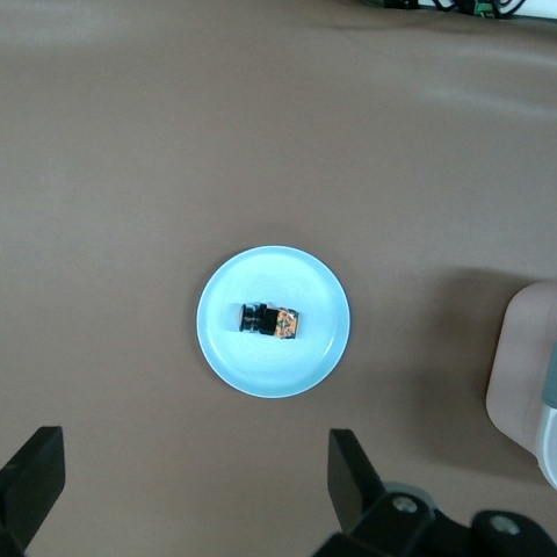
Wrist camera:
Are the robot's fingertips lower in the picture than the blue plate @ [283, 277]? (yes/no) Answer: Yes
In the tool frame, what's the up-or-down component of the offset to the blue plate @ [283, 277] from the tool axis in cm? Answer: up 3.4
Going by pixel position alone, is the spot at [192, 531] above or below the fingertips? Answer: Below
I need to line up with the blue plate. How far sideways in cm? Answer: right 8.3
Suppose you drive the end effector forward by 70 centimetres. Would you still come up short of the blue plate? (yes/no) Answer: No
